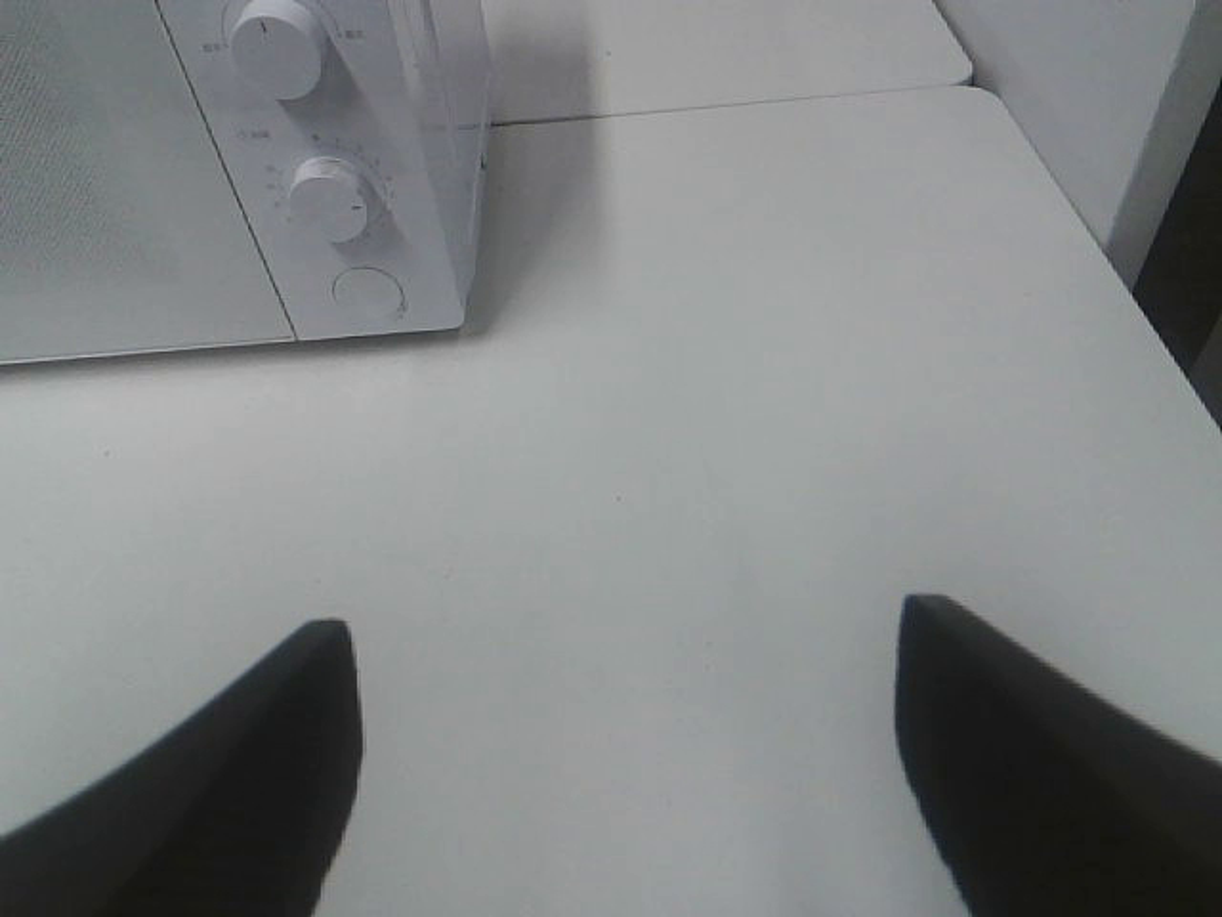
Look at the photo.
**With col = 1 - int(2 * x / width), which index would the dial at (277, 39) get, column 0 or column 1?**
column 1

**Would taping a card over the right half of the image leave the microwave at (231, 170) mostly uncovered?**
yes

**Viewing this photo on a small screen that starts at the top and scrolls down, which of the dial or the round button at (367, 291) comes into view first?**
the dial

